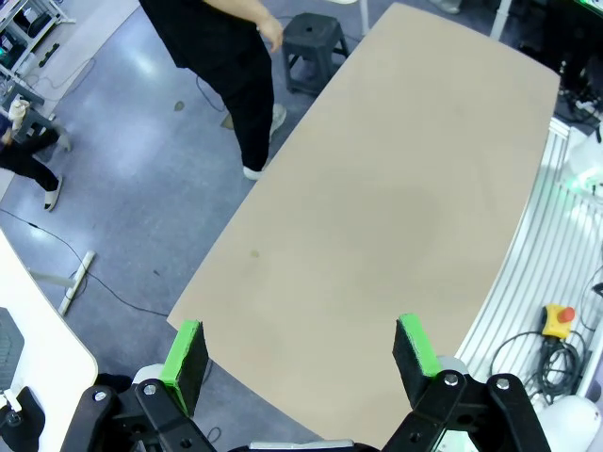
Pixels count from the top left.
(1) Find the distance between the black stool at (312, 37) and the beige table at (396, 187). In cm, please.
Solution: around 120.0 centimeters
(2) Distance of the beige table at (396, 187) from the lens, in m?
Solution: around 0.764 meters
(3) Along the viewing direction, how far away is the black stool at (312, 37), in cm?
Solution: around 155.0 centimeters
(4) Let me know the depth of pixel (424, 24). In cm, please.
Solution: around 89.0 centimeters
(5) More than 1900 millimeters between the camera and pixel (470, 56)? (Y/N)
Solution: N
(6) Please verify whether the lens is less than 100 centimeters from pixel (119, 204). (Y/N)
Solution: N
